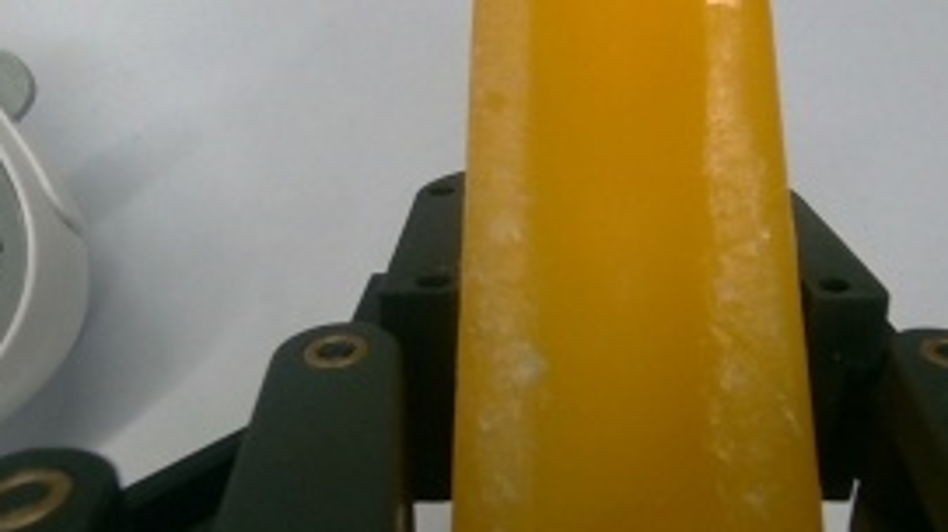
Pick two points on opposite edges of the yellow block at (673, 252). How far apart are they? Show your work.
Actual size: about 3.2 cm
Opposite edges: (467, 252), (792, 252)
Apparent size = 792 - 467 = 325 px
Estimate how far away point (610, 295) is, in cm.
7.3
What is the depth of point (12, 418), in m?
0.20
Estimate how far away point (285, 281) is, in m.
0.22
